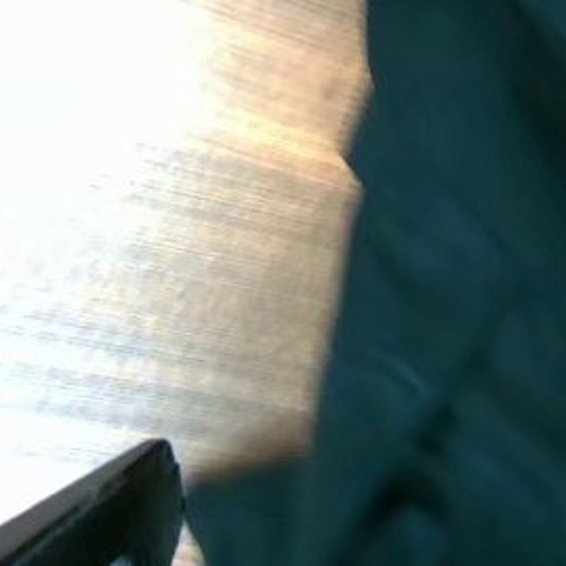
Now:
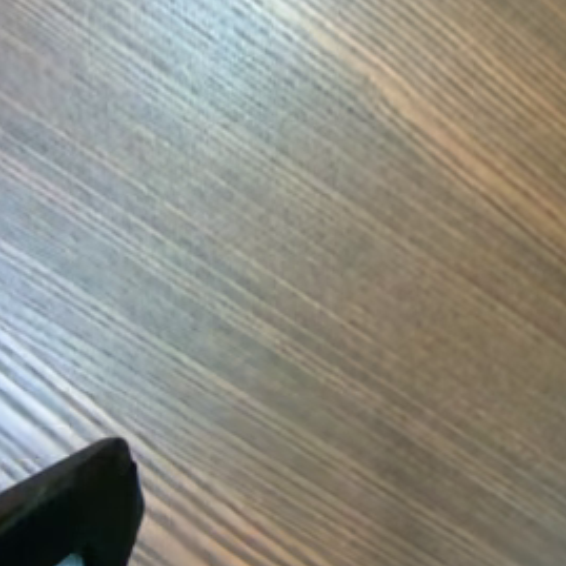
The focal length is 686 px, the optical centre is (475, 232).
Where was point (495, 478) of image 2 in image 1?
[302, 395]
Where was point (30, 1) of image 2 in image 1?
out of view
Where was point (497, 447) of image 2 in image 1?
[292, 365]
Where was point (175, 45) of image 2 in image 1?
out of view
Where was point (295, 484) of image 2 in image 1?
hidden
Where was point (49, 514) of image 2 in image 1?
on the gripper
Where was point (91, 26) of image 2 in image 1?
out of view
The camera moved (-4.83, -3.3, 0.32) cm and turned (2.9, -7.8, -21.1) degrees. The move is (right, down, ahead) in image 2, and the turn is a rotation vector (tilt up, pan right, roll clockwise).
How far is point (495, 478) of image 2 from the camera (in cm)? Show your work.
Match in image 1: (302, 395)
Lens distortion: small
Without the rotation = (302, 395) rotated by (-2.9, 7.8, 21.1) degrees = (343, 371)
Parallax in x = 343 − 495 = -152 px
Pixels from centre = 343 − 475 = -132 px
Depth = (focal length × move right − pixels from centre × move ahead) / parallax = (686 × (-4.83) − (-132) × 0.32) / (-152) = (-3313.38 − (-42.24)) / (-152) = -3271.14 / (-152) = 21.5 cm
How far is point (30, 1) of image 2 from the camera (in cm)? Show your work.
Match in image 1: out of view, so can't triangulate
Depth ≈ 19.8 cm
